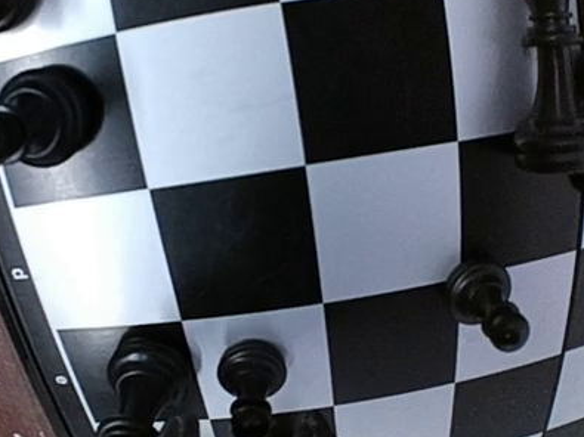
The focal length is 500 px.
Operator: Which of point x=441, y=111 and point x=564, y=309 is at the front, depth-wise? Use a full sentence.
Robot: In the depth comparison of point x=441, y=111 and point x=564, y=309, the closer one is point x=441, y=111.
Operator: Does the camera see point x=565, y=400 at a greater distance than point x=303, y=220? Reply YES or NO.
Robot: YES
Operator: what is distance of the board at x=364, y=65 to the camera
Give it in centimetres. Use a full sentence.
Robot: Along the camera's viewing axis, the board at x=364, y=65 is 9.1 cm out.
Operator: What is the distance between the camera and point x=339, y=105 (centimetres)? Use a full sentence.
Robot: The distance from the camera to point x=339, y=105 is 9.3 cm.
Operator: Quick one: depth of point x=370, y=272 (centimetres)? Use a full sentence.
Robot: The distance from the camera to point x=370, y=272 comes out to 10.7 cm.
